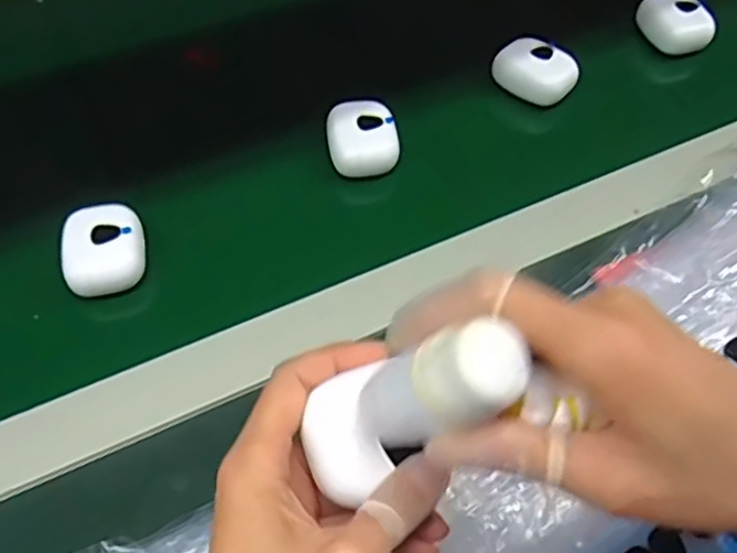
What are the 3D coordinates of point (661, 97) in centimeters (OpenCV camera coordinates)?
(24.7, -15.1, 58.2)

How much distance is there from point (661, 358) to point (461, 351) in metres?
0.06

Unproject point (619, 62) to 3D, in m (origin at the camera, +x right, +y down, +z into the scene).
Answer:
(0.219, -0.187, 0.602)

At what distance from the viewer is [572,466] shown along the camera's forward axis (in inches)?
7.72

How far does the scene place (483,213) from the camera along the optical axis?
55.4 cm

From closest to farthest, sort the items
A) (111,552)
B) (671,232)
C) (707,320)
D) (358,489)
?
(358,489) < (111,552) < (707,320) < (671,232)

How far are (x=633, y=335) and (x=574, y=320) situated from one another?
0.02 metres

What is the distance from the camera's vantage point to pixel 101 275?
39.2cm

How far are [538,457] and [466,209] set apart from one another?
14.70 inches

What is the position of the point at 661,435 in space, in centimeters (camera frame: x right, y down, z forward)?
(7.9, 4.3, 18.7)

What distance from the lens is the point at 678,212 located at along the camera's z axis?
398mm

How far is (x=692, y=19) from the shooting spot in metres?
0.54

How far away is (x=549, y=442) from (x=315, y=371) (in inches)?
3.27

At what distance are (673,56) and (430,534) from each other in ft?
1.53

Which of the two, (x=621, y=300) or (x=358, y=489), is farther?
(x=358, y=489)

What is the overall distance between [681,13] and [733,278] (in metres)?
0.28

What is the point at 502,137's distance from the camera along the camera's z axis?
1.761 feet

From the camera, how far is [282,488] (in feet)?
0.70

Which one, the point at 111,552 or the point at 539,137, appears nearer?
the point at 111,552

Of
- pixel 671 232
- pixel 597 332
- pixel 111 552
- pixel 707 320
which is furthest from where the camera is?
pixel 671 232

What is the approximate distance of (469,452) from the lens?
19.8 centimetres

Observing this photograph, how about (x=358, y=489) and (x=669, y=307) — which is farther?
(x=669, y=307)

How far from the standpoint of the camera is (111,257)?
397 mm
